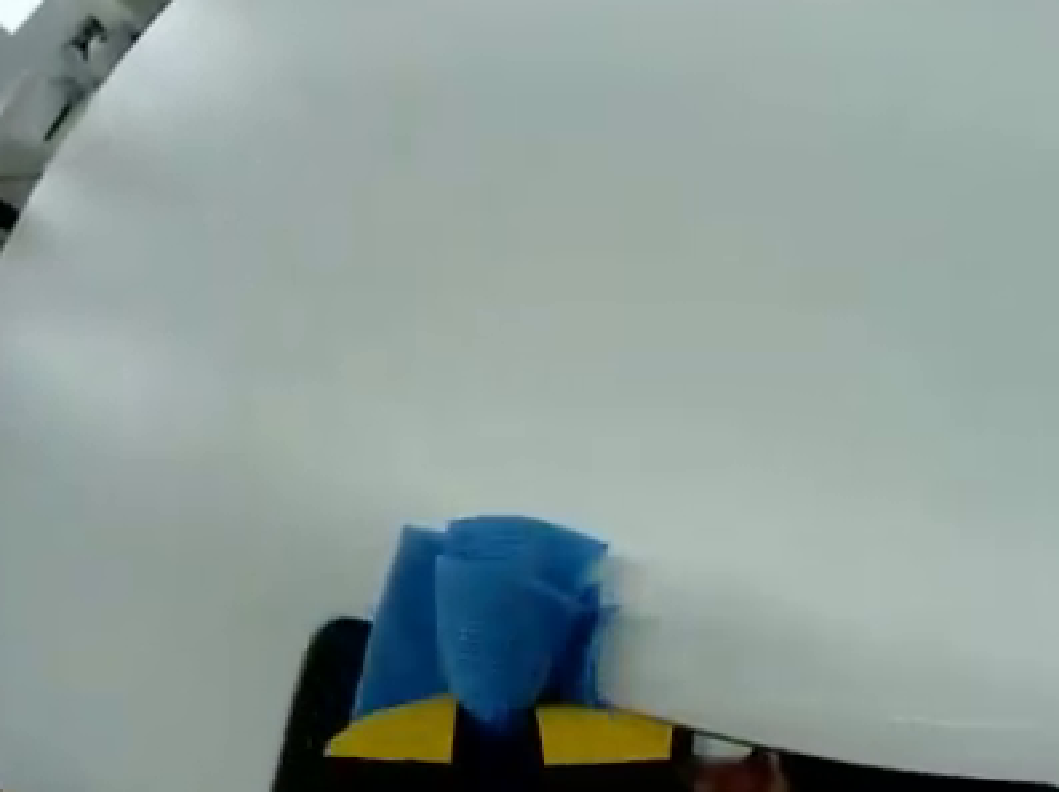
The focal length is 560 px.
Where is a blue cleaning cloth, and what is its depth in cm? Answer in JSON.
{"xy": [494, 612], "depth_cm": 10.5}
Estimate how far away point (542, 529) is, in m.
0.115
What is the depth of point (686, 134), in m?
0.159
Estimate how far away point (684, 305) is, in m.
0.145
